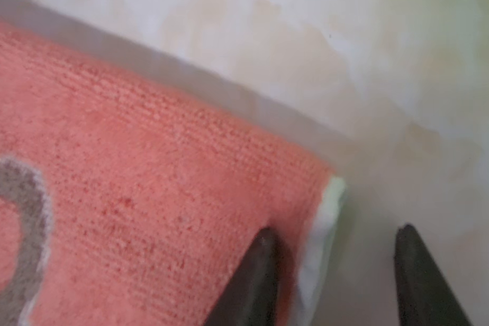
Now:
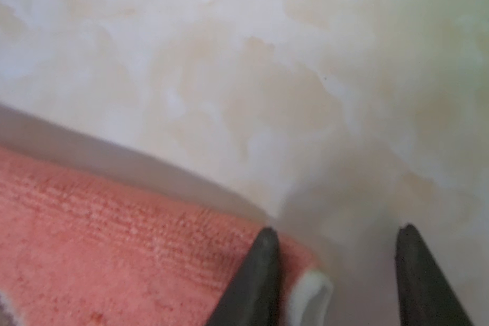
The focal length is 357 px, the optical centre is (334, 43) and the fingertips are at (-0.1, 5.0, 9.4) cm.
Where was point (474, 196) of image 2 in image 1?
[476, 145]
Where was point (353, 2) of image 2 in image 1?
out of view
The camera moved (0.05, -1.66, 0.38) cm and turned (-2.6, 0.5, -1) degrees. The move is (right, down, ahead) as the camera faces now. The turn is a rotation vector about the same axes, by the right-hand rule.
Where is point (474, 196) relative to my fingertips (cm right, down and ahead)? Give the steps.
In image 1: (476, 145)
Lens distortion: small
Corrected for the turn = (476, 145) rotated by (2.6, -0.5, 1) degrees = (469, 130)
Parallax in y = 130 - 196 = -66 px
Pixels from centre = 130 - 43 = 87 px
Depth = (focal length · move down - pixels from centre · move ahead) / parallax = (357 · (-1.66) - 87 · 0.38) / (-66) = (-592.62 - 33.06) / (-66) = -625.68 / (-66) = 9.5 cm
Right of the camera ≈ 3.7 cm
Down from the camera ≈ 3.8 cm
Offset = (right, down, depth) - fingertips = (3.7, 3.8, 9.5) - (-0.1, 5.0, 9.4) = (3.8, -1.2, 0.1) cm
Would the fingertips close on that exact spot? maybe
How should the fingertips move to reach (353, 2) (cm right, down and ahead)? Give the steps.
In image 1: out of view, so can't triangulate
Depth by eye ≈ 10.5 cm
Right of the camera = (x - centre x) · depth / focal length = (353 - 334) · 10.5 / 357 = 0.6 cm
Down from the camera = (y - centre y) · depth / focal length = (2 - 43) · 10.5 / 357 = -1.2 cm
Offset = (right, down, depth) - fingertips = (0.6, -1.2, 10.5) - (-0.1, 5.0, 9.4) = (0.7, -6.2, 1.1) cm
Would the fingertips close on that exact spot? no
